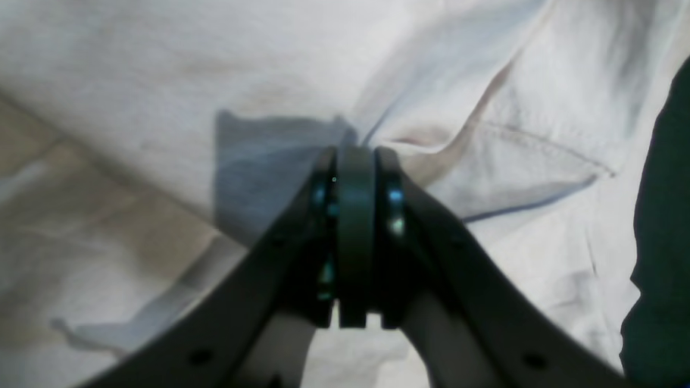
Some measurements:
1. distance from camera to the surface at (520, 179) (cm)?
Approximately 13.8 cm.
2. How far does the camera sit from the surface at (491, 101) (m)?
Approximately 0.138 m.
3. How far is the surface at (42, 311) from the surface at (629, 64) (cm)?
Approximately 22.1 cm.
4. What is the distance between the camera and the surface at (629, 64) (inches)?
Approximately 5.4 in.
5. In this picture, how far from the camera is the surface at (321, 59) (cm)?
Approximately 12.9 cm.
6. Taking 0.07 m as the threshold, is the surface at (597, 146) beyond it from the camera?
Yep.
